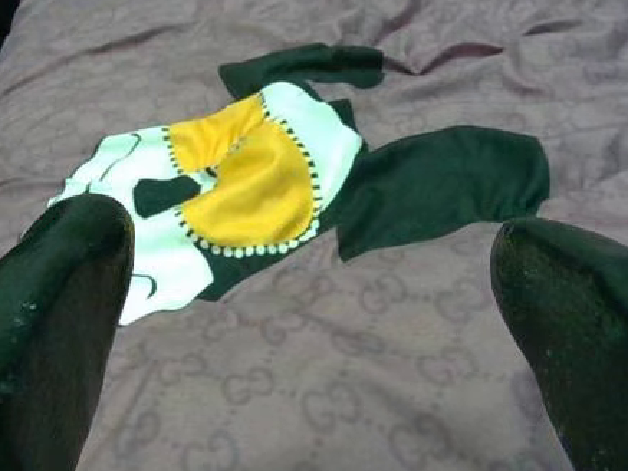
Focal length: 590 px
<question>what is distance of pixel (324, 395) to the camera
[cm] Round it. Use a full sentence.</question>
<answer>From the viewpoint of this photo, pixel (324, 395) is 18 cm away.</answer>
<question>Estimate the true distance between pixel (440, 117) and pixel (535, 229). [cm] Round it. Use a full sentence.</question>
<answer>As the crow flies, pixel (440, 117) to pixel (535, 229) is 23 cm.</answer>
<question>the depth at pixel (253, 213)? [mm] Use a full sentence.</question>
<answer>Seen from the camera, pixel (253, 213) lies at a depth of 271 mm.</answer>
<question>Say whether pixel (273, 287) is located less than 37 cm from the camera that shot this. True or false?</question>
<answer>true</answer>
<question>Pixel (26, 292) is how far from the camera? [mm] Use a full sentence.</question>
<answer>The range from the camera to pixel (26, 292) is 65 mm.</answer>
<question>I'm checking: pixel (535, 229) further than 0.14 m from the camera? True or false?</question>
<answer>false</answer>
